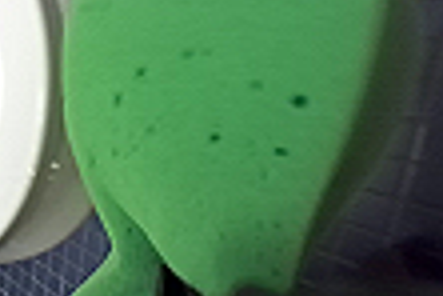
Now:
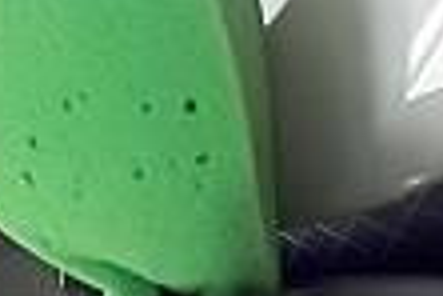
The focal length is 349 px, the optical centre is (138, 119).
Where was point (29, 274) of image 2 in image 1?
out of view
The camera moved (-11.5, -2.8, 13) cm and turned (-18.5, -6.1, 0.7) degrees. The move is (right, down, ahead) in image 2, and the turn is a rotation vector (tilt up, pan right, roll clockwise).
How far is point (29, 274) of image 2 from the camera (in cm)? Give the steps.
Match in image 1: out of view, so can't triangulate
Depth by eye ≈ 96.7 cm
